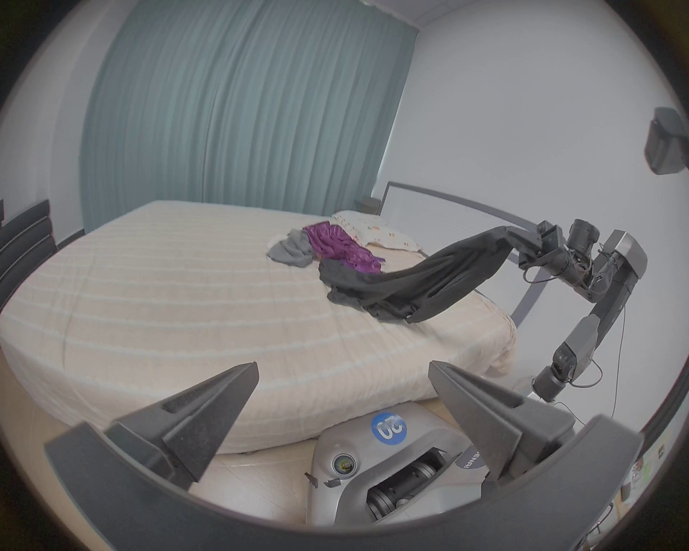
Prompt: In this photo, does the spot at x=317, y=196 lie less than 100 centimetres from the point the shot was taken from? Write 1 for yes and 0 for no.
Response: 0

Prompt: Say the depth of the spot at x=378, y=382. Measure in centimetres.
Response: 34.7 centimetres

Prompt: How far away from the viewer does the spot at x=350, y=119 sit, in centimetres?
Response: 146.9 centimetres

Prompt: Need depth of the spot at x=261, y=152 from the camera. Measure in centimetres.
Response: 138.5 centimetres

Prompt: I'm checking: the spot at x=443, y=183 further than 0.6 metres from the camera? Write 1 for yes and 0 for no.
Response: 1

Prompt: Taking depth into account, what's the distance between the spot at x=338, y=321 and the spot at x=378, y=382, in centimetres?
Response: 17.8 centimetres

